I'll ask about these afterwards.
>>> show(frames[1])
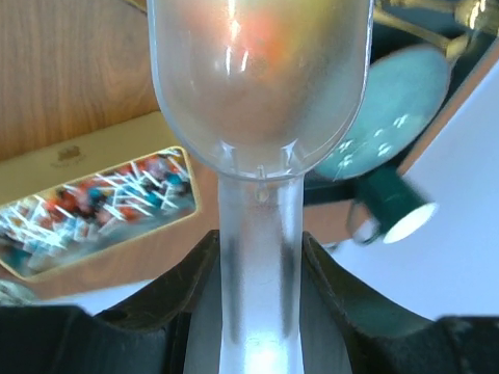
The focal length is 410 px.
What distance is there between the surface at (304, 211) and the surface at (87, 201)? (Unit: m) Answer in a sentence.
Measured point to point, the surface at (304, 211) and the surface at (87, 201) are 0.358 m apart.
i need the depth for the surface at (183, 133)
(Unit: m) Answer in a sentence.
The surface at (183, 133) has a depth from the camera of 0.118 m.
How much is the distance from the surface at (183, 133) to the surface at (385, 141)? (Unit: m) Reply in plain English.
Straight-line distance, the surface at (183, 133) to the surface at (385, 141): 0.512 m.
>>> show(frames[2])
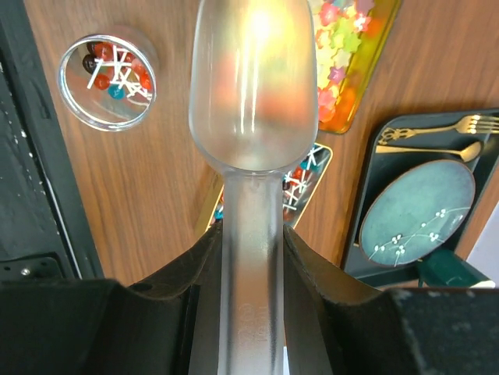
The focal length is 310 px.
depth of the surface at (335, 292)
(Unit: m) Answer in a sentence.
The depth of the surface at (335, 292) is 0.071 m.
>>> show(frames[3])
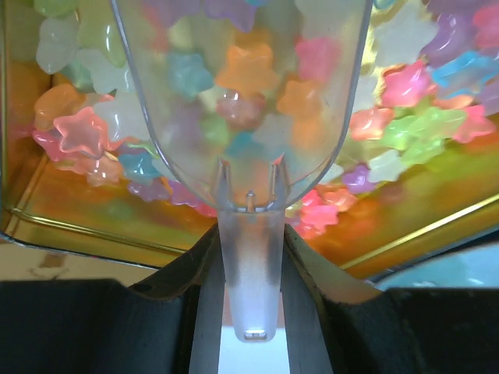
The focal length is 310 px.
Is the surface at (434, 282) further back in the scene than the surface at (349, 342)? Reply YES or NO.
YES.
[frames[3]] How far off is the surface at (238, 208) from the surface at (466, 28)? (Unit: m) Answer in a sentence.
The 3D distance between the surface at (466, 28) and the surface at (238, 208) comes to 0.099 m.
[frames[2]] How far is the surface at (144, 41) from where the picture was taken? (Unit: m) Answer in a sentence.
The estimated depth of the surface at (144, 41) from the camera is 0.284 m.
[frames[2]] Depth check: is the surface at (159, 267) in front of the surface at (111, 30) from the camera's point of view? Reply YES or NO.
NO.
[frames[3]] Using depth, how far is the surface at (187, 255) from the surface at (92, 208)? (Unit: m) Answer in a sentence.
The direct distance between the surface at (187, 255) and the surface at (92, 208) works out to 0.070 m.
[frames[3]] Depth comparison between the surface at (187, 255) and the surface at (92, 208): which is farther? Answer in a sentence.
Seen from the camera, of the surface at (187, 255) and the surface at (92, 208) the further one is the surface at (92, 208).
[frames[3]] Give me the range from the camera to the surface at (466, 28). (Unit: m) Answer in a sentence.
The camera depth at the surface at (466, 28) is 0.101 m.
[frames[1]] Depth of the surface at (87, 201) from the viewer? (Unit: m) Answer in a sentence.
The depth of the surface at (87, 201) is 0.417 m.
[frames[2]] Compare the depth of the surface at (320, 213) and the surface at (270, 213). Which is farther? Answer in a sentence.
Out of the surface at (320, 213) and the surface at (270, 213), the one further from the camera is the surface at (320, 213).
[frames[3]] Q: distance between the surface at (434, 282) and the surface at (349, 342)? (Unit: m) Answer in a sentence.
The actual distance between the surface at (434, 282) and the surface at (349, 342) is close to 0.319 m.
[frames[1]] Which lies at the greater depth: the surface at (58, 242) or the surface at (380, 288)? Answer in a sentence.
Seen from the camera, of the surface at (58, 242) and the surface at (380, 288) the further one is the surface at (380, 288).
